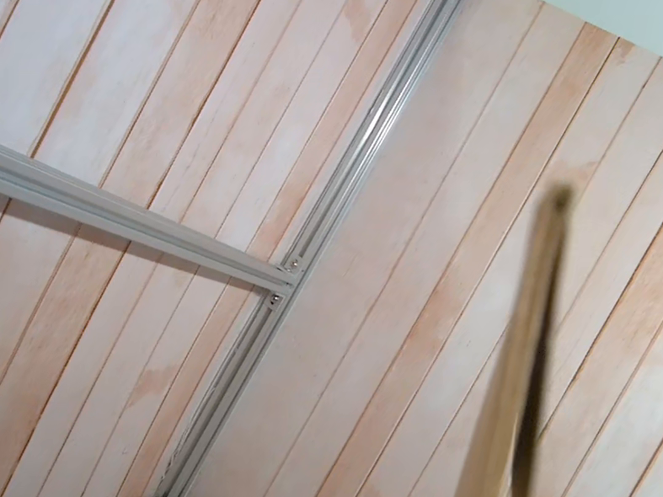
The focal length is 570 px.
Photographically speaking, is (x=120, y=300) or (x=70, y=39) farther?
(x=120, y=300)

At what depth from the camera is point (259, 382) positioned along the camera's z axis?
35.74 inches

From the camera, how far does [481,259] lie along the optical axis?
2.703 feet

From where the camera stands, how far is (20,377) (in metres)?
0.647

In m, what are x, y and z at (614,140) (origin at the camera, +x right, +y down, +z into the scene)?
(0.415, -0.147, 0.788)

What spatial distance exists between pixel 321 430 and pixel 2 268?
0.458 metres

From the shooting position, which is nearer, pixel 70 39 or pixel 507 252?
pixel 70 39

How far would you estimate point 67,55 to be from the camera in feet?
1.832

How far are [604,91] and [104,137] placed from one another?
2.166ft

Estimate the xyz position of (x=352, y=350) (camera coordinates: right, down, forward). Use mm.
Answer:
(37, 151, 866)

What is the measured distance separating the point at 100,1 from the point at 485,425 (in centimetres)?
57.4

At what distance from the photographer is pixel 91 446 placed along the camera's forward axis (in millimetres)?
763

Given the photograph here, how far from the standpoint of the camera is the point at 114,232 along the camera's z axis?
0.634m

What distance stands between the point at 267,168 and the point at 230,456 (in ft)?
1.378

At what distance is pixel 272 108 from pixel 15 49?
0.987ft

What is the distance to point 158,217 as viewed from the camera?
0.676m

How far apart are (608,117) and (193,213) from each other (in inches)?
23.24

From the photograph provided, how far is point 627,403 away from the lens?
701mm

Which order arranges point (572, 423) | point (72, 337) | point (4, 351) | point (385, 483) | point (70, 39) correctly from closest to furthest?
1. point (70, 39)
2. point (4, 351)
3. point (72, 337)
4. point (572, 423)
5. point (385, 483)

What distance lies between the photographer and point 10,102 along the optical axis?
1.764ft

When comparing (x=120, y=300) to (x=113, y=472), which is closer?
(x=120, y=300)

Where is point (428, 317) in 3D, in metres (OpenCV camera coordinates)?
(0.149, 0.099, 0.834)

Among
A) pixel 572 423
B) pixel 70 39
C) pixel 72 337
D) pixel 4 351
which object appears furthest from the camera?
pixel 572 423
